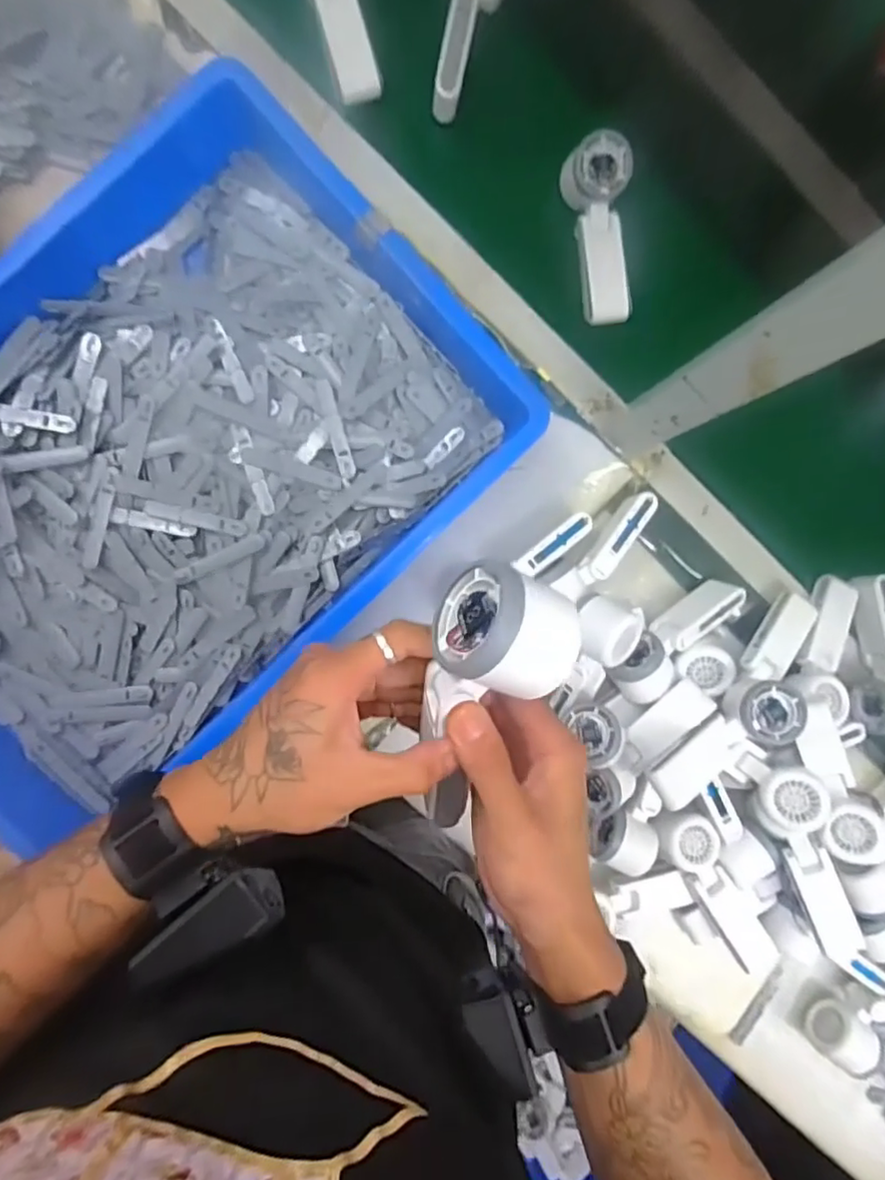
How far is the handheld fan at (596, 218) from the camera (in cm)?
63.8
